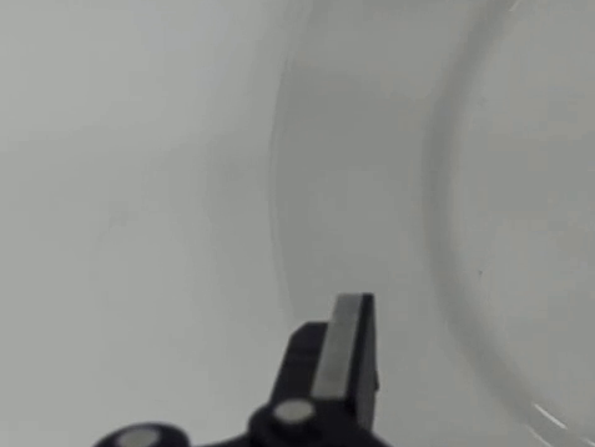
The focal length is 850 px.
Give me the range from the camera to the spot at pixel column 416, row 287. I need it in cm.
It's roughly 23.6 centimeters from the lens.
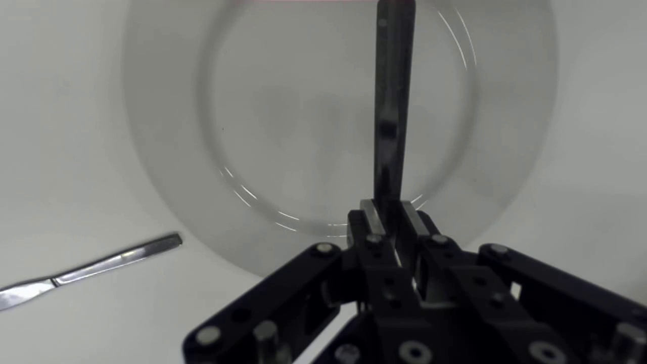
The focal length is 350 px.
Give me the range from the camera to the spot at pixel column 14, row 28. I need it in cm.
It's roughly 21.9 centimeters from the lens.
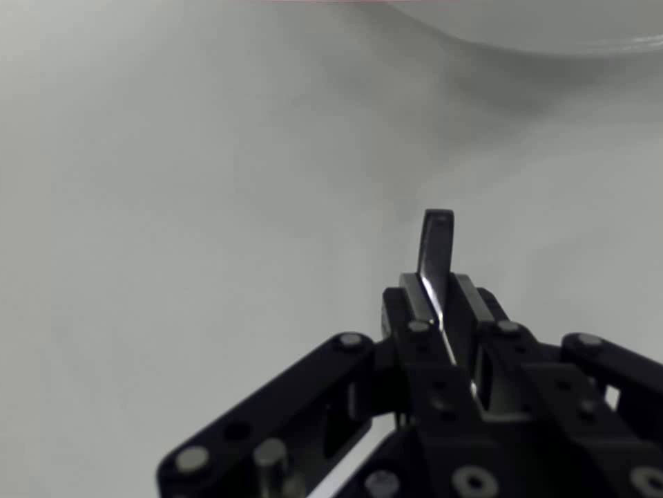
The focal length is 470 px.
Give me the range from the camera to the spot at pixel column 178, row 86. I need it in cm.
It's roughly 21.8 centimeters from the lens.
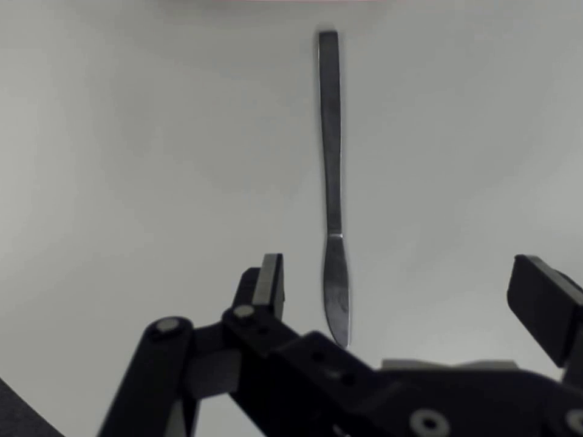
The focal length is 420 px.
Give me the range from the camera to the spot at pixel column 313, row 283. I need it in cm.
It's roughly 27.4 centimeters from the lens.
